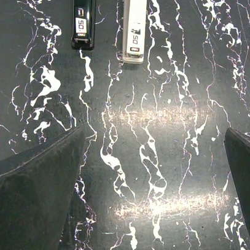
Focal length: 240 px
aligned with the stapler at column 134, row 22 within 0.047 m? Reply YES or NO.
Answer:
NO
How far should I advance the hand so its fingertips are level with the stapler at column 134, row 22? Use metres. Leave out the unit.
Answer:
0.220
